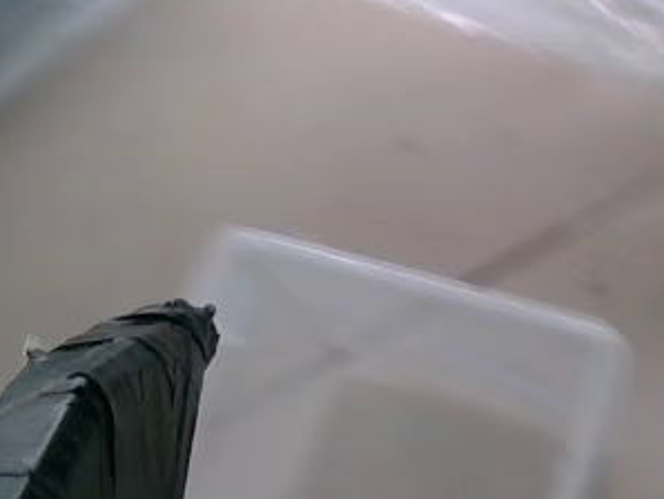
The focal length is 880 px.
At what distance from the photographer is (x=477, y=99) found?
219 millimetres

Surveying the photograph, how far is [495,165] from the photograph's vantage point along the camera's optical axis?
0.693 feet

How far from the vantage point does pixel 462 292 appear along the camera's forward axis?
0.657 ft

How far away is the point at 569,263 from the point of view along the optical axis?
0.635ft

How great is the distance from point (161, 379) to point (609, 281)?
0.412 ft

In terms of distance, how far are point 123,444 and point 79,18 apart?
23.2 cm

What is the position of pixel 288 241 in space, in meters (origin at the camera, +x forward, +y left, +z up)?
(0.223, 0.010, 0.002)

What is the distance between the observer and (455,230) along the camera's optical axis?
208 millimetres

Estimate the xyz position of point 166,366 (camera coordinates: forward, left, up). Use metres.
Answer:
(0.091, 0.017, -0.012)

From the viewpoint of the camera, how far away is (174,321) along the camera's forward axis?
98mm

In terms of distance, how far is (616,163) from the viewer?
0.654ft

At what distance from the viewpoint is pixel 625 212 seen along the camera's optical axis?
19.4 centimetres

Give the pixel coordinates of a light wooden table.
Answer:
(379, 152)
